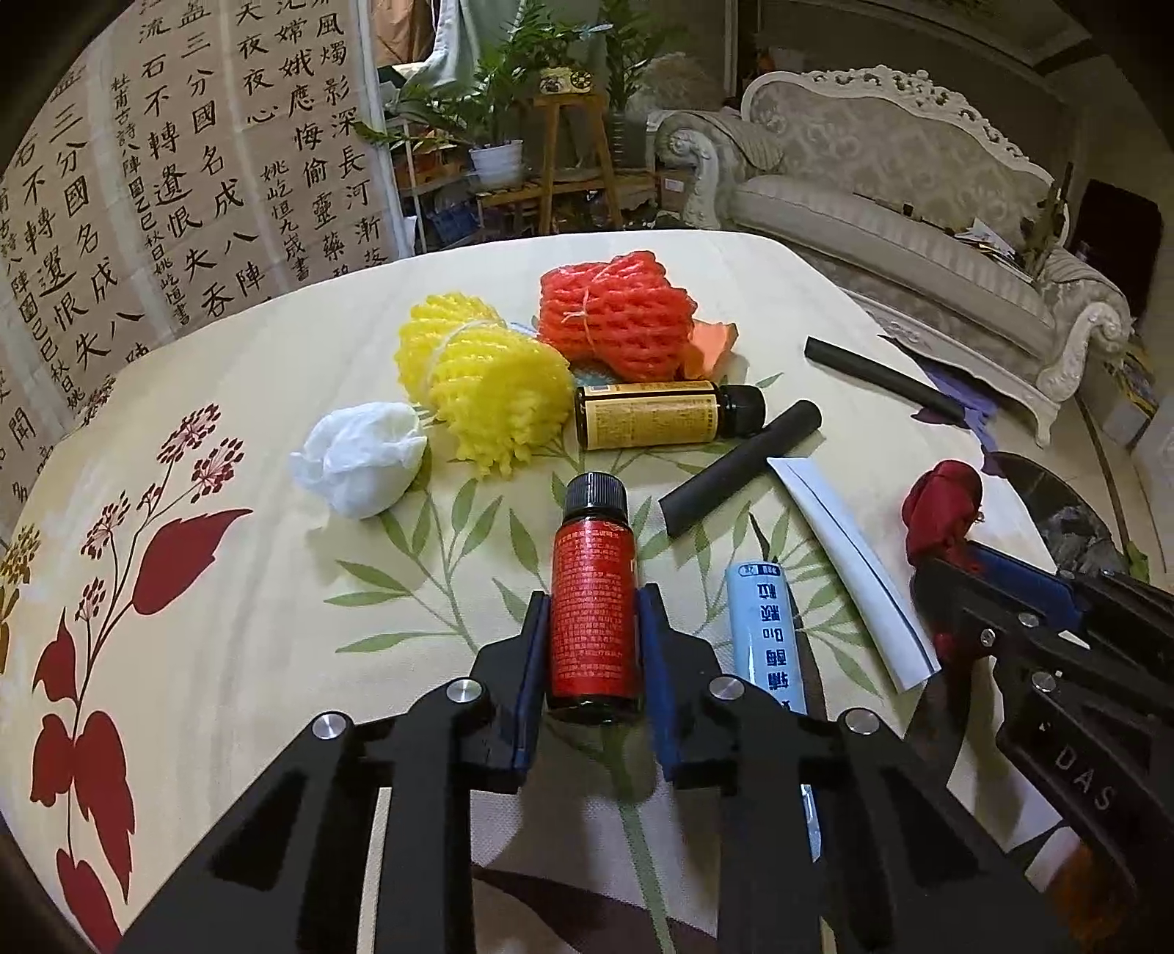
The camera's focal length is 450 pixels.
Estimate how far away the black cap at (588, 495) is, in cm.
13.7
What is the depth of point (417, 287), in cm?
28.7
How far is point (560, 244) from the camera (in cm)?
32.6
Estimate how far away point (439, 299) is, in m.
0.16
